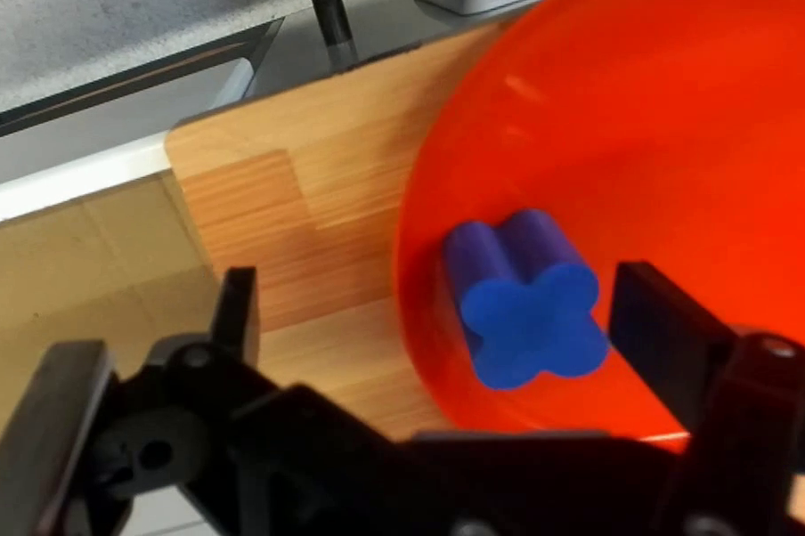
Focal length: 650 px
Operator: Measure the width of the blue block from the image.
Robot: 1.5 inches
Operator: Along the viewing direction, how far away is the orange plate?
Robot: 7.7 inches
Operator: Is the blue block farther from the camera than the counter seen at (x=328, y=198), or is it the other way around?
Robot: the counter
